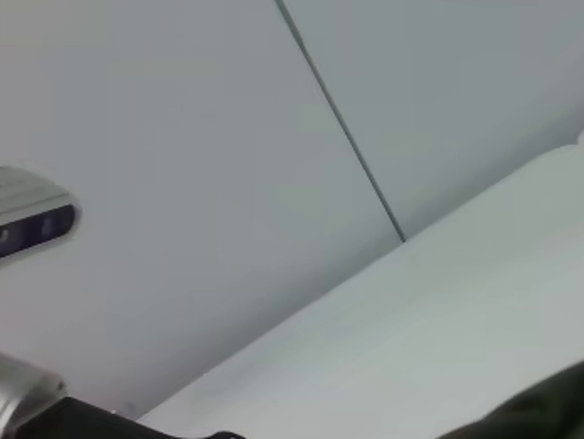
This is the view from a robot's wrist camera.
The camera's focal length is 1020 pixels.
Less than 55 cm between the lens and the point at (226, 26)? No
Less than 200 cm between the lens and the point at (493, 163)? Yes
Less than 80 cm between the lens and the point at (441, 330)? Yes
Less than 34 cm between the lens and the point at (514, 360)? No
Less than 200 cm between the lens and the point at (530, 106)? Yes
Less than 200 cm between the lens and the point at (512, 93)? Yes
